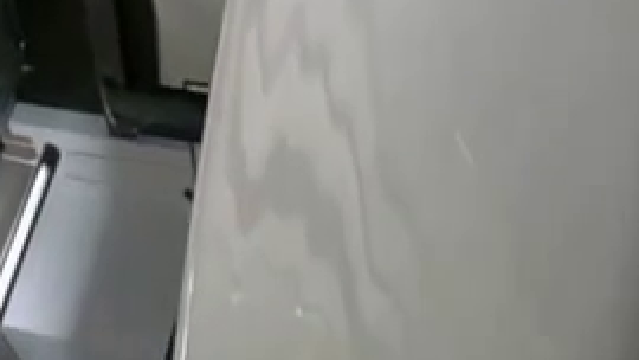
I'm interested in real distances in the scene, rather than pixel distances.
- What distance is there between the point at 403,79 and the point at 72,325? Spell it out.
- three hundred ninety-two centimetres
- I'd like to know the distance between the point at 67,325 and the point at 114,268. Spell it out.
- thirty-nine centimetres
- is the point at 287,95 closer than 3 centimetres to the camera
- no
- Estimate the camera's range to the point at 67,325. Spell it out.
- three hundred seventy centimetres
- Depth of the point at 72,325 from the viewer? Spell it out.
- three hundred seventy centimetres
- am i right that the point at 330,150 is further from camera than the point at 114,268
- no
